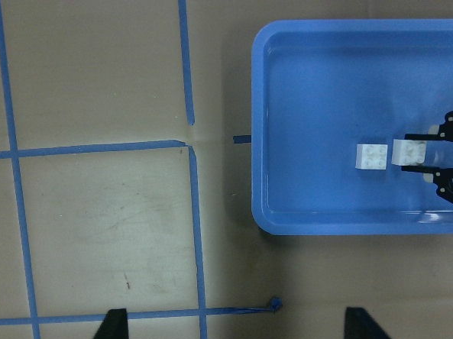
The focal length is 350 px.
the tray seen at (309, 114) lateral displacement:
Right 0.114 meters
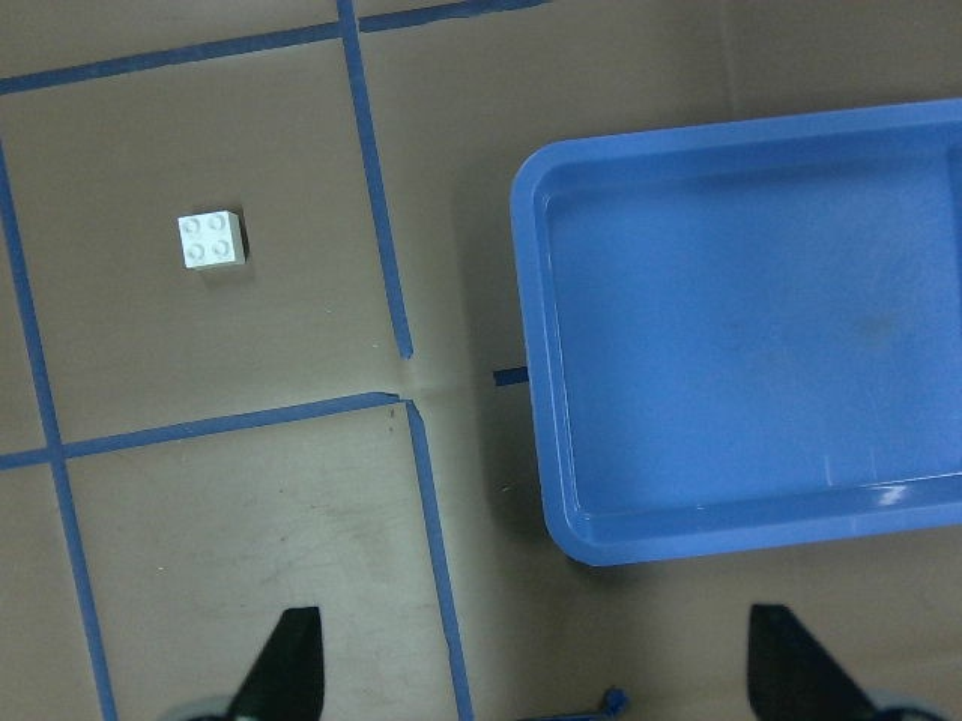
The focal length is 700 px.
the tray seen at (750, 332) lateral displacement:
Right 0.161 meters
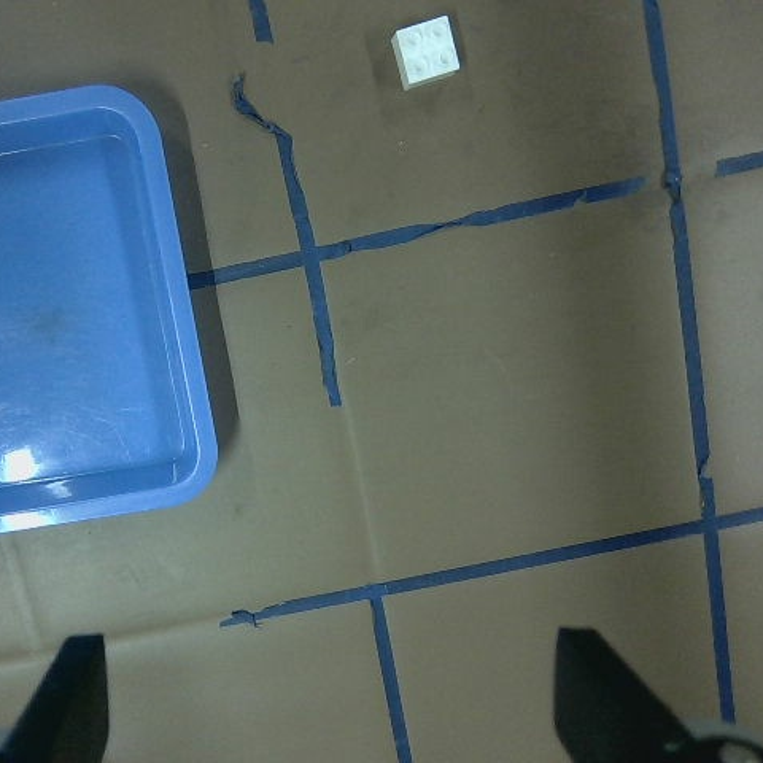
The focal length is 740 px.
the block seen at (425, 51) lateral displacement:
Right 0.078 meters
